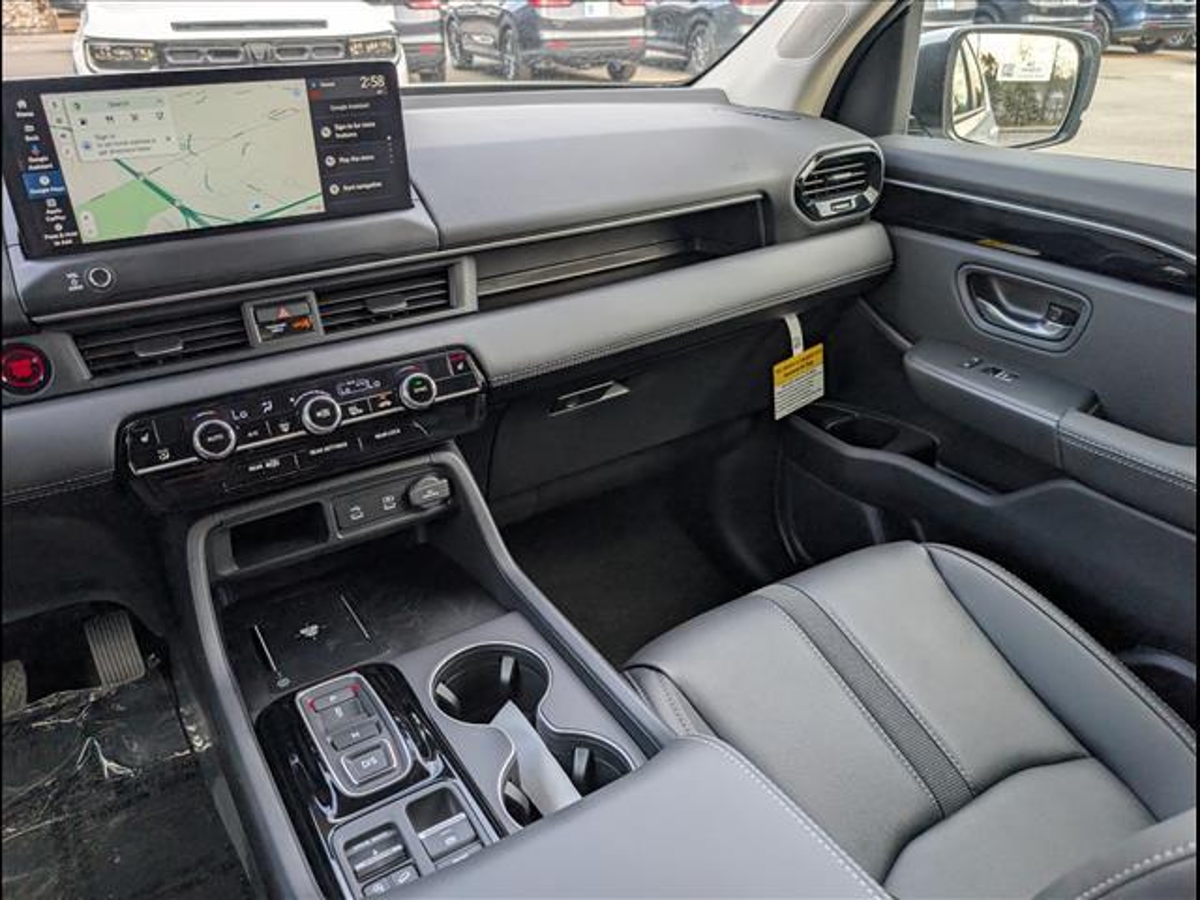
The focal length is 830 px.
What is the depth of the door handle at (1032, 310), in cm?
96.6
